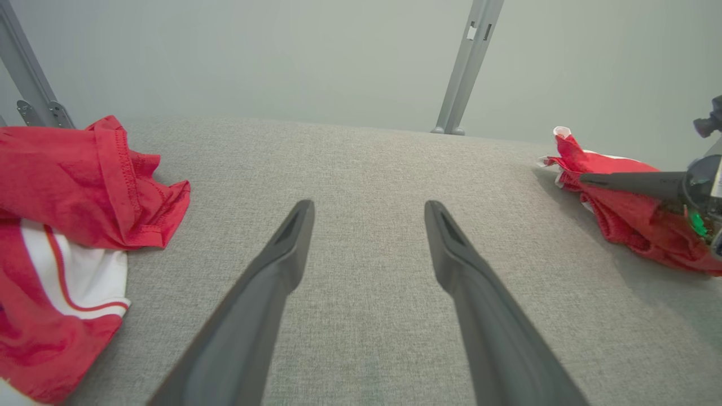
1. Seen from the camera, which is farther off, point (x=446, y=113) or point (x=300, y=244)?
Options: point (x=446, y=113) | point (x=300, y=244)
point (x=446, y=113)
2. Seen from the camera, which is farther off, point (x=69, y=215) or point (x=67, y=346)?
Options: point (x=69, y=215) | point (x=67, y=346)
point (x=69, y=215)
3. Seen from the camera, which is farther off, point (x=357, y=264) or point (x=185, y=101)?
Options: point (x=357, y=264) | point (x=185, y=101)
point (x=185, y=101)
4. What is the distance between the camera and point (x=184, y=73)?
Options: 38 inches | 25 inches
25 inches
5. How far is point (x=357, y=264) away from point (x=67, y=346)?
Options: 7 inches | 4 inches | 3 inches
7 inches
